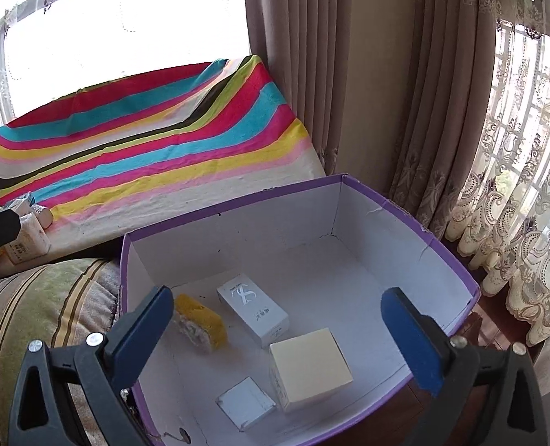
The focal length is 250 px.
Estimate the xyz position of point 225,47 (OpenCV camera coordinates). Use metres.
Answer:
(-0.165, -0.573, 0.667)

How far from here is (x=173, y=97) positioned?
650mm

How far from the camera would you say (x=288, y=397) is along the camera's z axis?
0.150m

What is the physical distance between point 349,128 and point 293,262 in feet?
1.994

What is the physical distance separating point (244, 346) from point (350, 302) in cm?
15.0

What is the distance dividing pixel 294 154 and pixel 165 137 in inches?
11.74

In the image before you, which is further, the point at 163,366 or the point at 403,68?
the point at 403,68

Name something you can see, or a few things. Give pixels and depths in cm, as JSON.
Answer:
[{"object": "cream square box", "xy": [311, 361], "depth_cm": 17.0}, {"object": "yellow sponge", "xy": [203, 323], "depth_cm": 24.2}, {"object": "white printed carton", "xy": [252, 311], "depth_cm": 27.1}, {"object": "purple box", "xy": [234, 213], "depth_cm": 30.4}, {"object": "small white box", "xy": [246, 402], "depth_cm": 19.2}]

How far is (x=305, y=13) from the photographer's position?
1.436ft

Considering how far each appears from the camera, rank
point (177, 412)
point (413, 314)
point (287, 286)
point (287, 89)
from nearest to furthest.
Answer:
point (413, 314), point (177, 412), point (287, 286), point (287, 89)

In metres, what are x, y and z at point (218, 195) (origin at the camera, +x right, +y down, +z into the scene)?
(-0.073, -0.036, 0.317)

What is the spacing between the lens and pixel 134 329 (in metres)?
0.074

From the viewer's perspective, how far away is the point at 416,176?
842mm

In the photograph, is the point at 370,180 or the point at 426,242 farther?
the point at 370,180

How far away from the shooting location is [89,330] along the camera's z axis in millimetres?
140

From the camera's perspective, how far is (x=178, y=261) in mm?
304

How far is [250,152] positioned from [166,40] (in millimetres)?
565

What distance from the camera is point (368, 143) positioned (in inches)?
34.21
